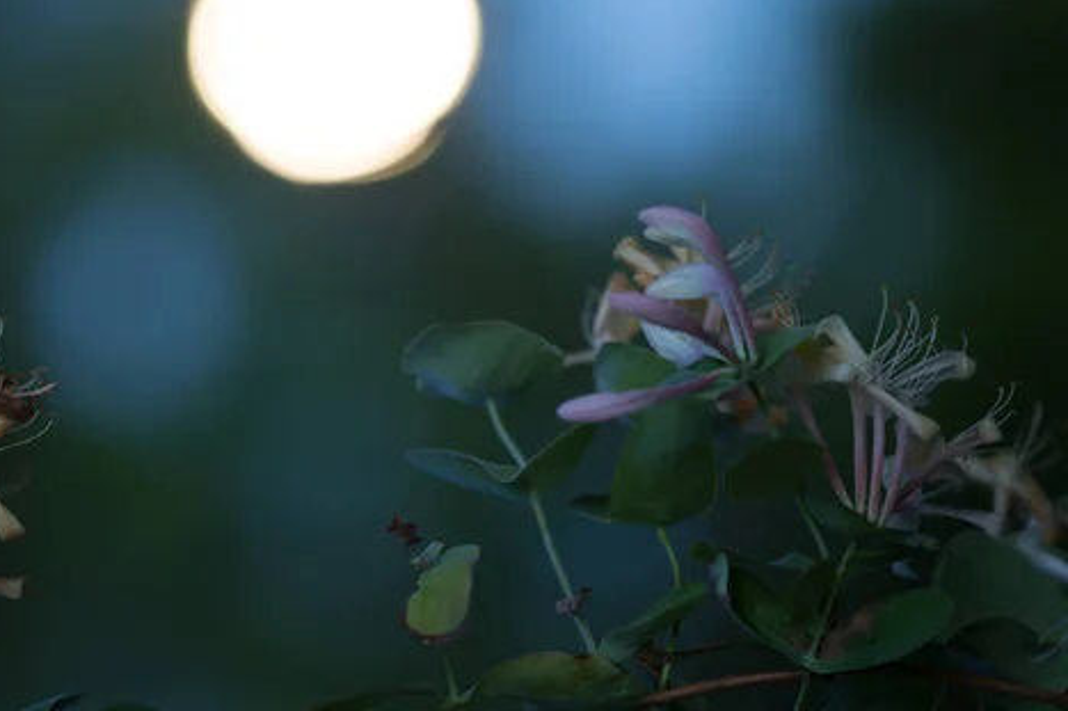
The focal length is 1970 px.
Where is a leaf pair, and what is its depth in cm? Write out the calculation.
Position in the image: (822, 634)
Edges: (716, 593), (938, 636)
Span in the image = sqrt((938 - 716)^2 + (636 - 593)^2) = 226 px
True span ≈ 5.1 cm
Depth = focal length * true span / span in the image = 1970 * 5.1 / 226 = 44.5 cm
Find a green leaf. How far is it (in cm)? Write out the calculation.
Position in the image: (506, 474)
Edges: (412, 465), (582, 456)
Span in the image = sqrt((582 - 412)^2 + (465 - 456)^2) = 170 px
True span ≈ 4.0 cm
Depth = focal length * true span / span in the image = 1970 * 4.0 / 170 = 46.4 cm
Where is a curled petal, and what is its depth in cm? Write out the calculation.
Position in the image: (630, 401)
Edges: (559, 417), (716, 380)
Span in the image = sqrt((716 - 559)^2 + (417 - 380)^2) = 161 px
True span ≈ 3.5 cm
Depth = focal length * true span / span in the image = 1970 * 3.5 / 161 = 42.8 cm
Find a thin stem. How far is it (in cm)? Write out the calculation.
Position in the image: (543, 529)
Edges: (490, 401), (593, 652)
Span in the image = sqrt((593 - 490)^2 + (652 - 401)^2) = 271 px
True span ≈ 6.6 cm
Depth = focal length * true span / span in the image = 1970 * 6.6 / 271 = 48.0 cm
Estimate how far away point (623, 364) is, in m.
0.45
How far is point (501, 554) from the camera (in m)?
0.69
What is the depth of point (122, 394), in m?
0.69
